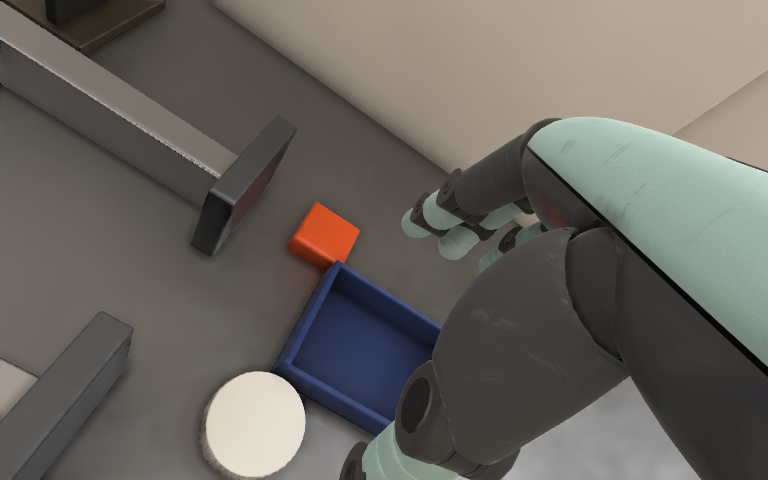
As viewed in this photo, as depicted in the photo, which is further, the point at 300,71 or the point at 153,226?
the point at 300,71

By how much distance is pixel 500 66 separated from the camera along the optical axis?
0.456 m

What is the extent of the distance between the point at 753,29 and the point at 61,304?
561 millimetres

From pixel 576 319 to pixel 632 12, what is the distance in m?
0.421

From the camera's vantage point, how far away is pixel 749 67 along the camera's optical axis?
0.390 m

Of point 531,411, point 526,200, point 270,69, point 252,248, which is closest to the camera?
point 531,411

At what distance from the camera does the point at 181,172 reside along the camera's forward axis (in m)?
0.356

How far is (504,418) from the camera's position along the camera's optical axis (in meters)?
0.082

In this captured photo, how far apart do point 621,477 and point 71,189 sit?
1.868 feet

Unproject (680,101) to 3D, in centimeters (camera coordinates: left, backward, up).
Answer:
(-27.8, -42.6, 13.0)

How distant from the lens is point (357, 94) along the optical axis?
20.94 inches

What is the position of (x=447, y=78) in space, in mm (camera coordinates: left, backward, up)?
(-67, -483, 171)

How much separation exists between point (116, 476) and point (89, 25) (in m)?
0.369

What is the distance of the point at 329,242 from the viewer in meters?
0.403

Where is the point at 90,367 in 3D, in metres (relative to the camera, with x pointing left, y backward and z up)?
(0.144, -0.224, -0.063)

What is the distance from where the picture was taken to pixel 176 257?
1.157ft

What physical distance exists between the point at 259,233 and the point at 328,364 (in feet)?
0.421

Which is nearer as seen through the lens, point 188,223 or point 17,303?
point 17,303

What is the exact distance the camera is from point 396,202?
502 millimetres

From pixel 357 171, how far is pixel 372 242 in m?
0.088

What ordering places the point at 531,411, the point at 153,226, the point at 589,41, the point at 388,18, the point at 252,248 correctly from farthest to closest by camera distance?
the point at 388,18 → the point at 589,41 → the point at 252,248 → the point at 153,226 → the point at 531,411

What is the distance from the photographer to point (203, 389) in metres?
0.317

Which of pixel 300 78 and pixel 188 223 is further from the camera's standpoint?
pixel 300 78
